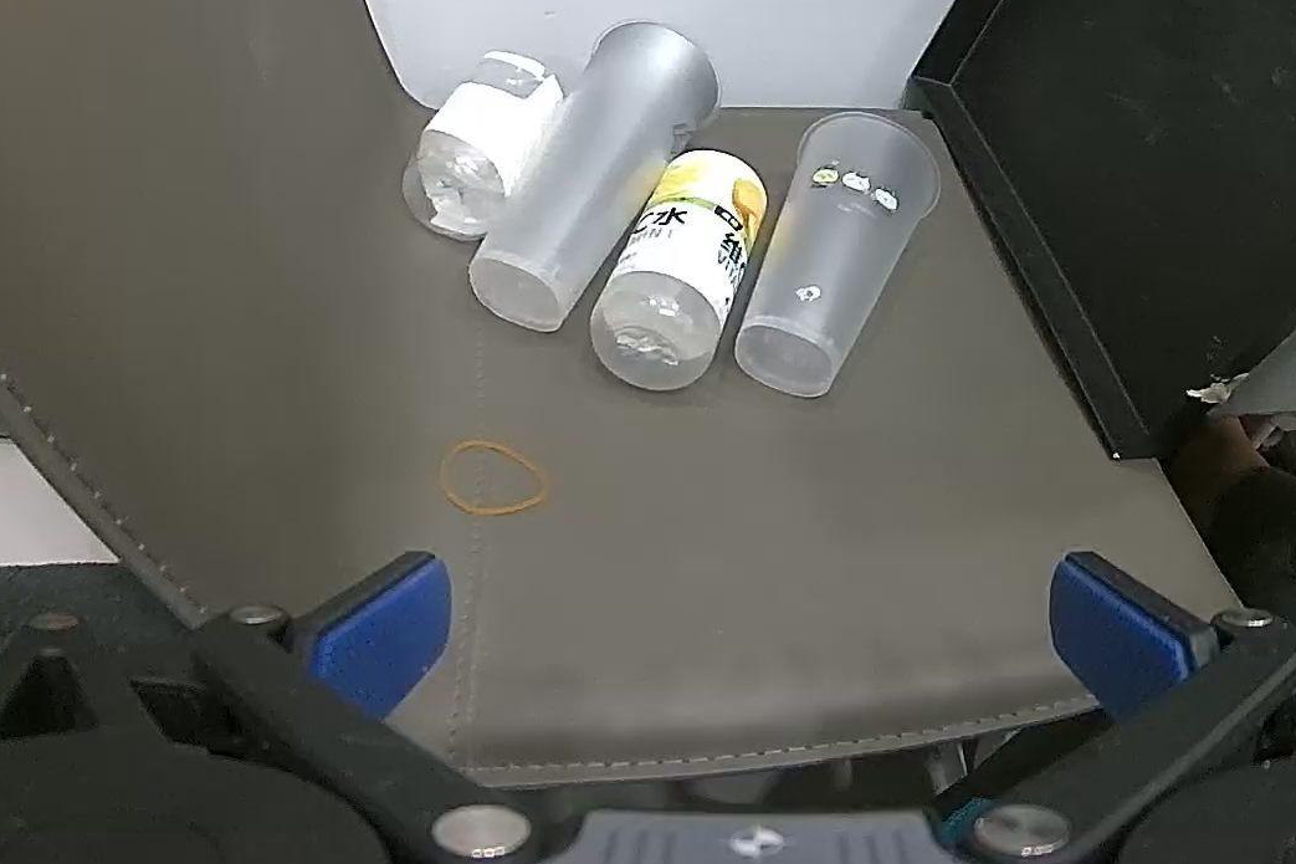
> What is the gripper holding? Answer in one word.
Nothing
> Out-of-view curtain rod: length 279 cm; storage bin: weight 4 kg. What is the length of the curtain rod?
The curtain rod is 279 cm long.
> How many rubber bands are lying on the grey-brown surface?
There is one rubber band on the surface.
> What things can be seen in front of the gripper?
There are clear bottles with labels, frosted plastic cups and an orange rubber band on a grey-brown surface.
> Do you know how wide the yellow-labelled bottle at (x=684, y=270) is?
59 mm
